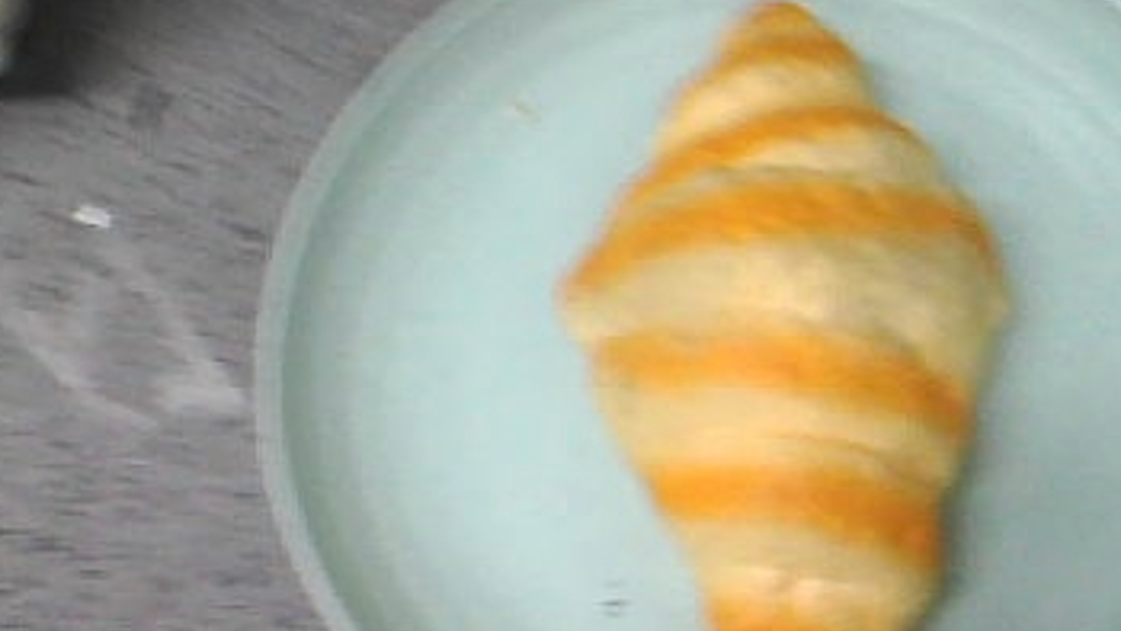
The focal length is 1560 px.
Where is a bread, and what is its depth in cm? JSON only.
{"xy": [786, 293], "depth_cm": 29.1}
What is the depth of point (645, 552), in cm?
32.8
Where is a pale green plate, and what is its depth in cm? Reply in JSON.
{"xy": [482, 549], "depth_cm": 33.3}
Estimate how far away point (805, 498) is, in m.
0.29
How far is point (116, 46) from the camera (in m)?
0.39
